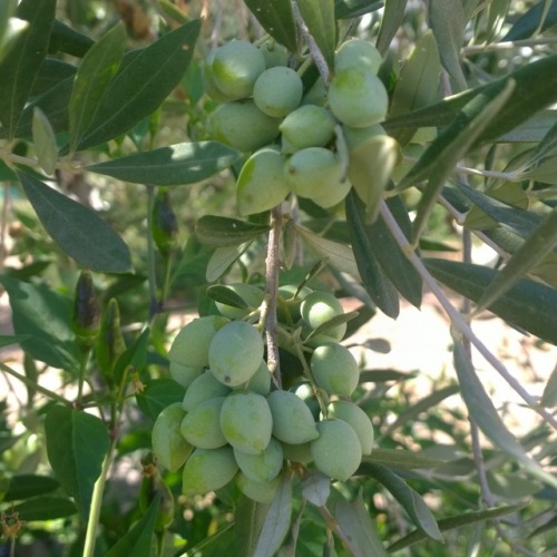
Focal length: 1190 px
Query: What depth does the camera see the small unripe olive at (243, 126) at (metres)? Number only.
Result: 0.383
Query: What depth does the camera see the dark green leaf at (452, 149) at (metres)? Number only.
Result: 0.333
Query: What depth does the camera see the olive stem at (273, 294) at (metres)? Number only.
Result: 0.408
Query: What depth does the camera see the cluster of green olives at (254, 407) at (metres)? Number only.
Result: 0.369
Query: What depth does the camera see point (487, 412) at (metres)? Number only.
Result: 0.358
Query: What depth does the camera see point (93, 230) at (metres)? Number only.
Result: 0.405
